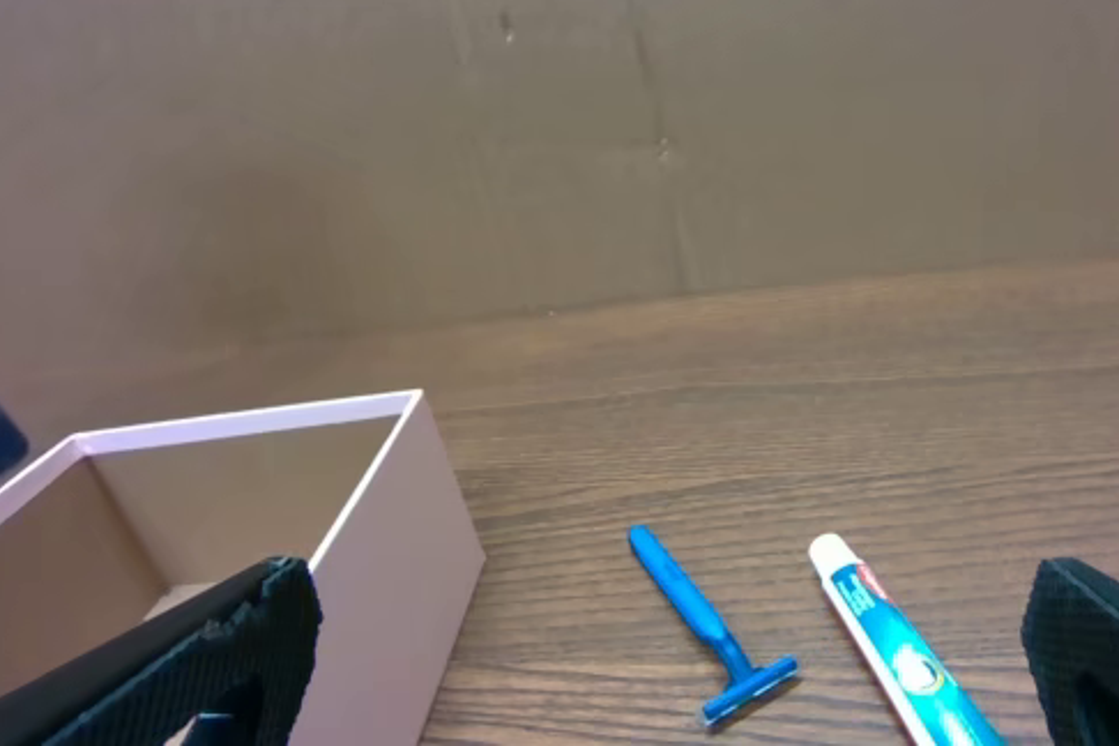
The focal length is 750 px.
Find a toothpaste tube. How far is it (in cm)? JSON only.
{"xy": [887, 643], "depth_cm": 27.5}
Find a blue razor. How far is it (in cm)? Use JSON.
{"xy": [703, 622], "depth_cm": 30.4}
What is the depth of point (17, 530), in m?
0.325
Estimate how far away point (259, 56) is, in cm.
59.5
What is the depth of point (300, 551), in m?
0.394
